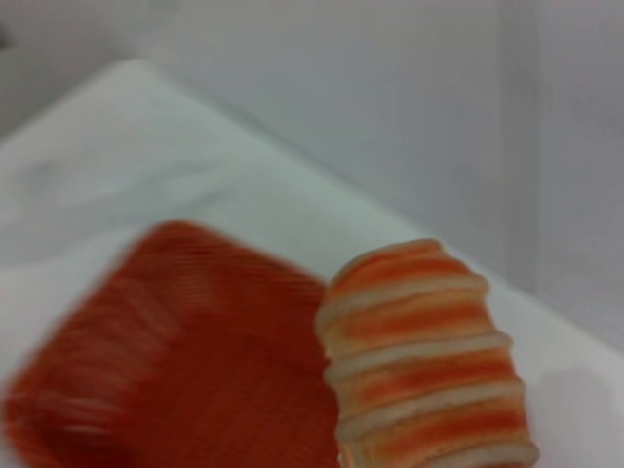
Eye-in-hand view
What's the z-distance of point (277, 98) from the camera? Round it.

Approximately 54 cm.

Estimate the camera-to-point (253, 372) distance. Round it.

48 cm, roughly.

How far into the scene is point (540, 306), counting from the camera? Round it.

Somewhere near 50 cm.

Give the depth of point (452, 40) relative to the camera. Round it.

The camera is 37 cm from point (452, 40).

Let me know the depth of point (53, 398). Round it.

Approximately 44 cm.

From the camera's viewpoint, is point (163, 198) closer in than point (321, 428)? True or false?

False.

